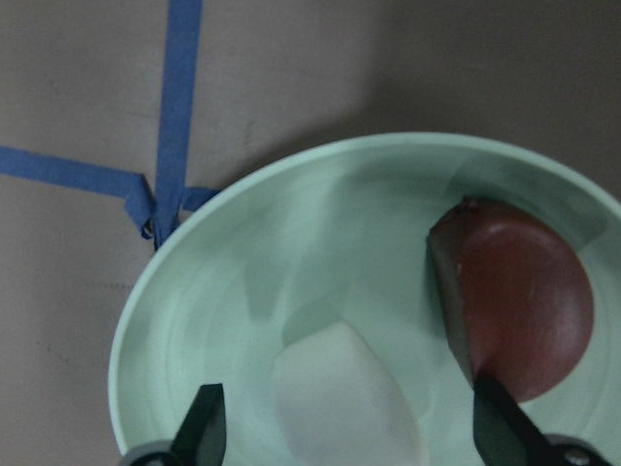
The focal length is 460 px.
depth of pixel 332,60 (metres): 0.147
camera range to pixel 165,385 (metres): 0.175
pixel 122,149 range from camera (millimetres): 156
